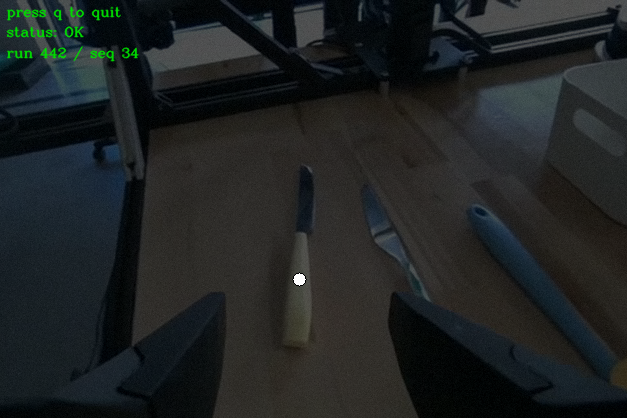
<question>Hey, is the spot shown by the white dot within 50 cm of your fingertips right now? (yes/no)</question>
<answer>Yes.</answer>
